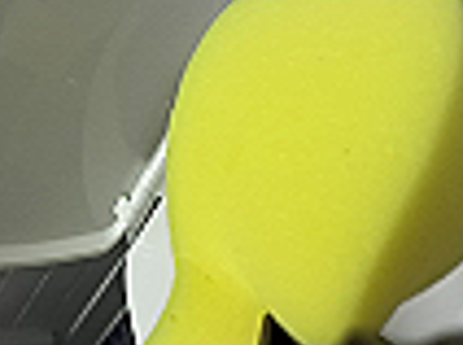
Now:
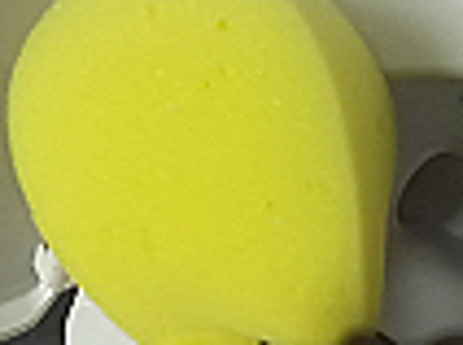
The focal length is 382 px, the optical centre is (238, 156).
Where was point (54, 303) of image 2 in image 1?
[121, 238]
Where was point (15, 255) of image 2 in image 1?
[107, 199]
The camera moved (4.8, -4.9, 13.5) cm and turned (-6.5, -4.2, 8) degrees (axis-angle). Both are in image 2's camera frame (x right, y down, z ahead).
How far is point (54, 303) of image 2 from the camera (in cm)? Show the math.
Match in image 1: (121, 238)
Lens distortion: small
Without the rotation = (121, 238) rotated by (6.5, 4.2, -8) degrees = (162, 205)
Parallax in x = 162 - 54 = 108 px
Pixels from centre = 162 - 238 = -76 px
Depth = (focal length * move right - pixels from centre * move ahead) / parallax = (382 * 4.8 - (-76) * 13.5) / 108 = (1833.6 - (-1026)) / 108 = 2859.6 / 108 = 26.5 cm
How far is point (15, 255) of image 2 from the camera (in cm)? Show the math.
Match in image 1: (107, 199)
Lens distortion: small
Without the rotation = (107, 199) rotated by (6.5, 4.2, -8) degrees = (143, 170)
Parallax in x = 143 - 15 = 128 px
Pixels from centre = 143 - 238 = -95 px
Depth = (focal length * move right - pixels from centre * move ahead) / parallax = (382 * 4.8 - (-95) * 13.5) / 128 = (1833.6 - (-1282.5)) / 128 = 3116.1 / 128 = 24.3 cm
